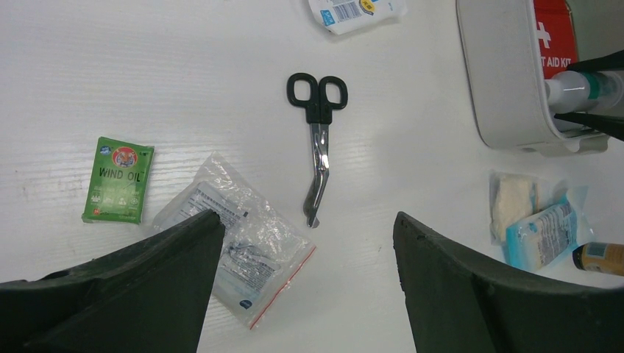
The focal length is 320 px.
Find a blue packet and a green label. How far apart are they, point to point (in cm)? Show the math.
Blue packet: pixel (542, 235), depth ~ 41.7 cm
Green label: pixel (122, 162), depth ~ 22.0 cm
Difference in the image plane ~ 44.2 cm
Depth difference = 41.7 - 22.0 = 19.7 cm
Straight-line distance = sqrt(difference in the image plane**2 + depth difference**2) = sqrt(44.2**2 + 19.7**2) = 48.4 cm
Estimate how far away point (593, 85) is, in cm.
33.5
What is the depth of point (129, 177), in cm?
22.1
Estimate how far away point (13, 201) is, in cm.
20.8
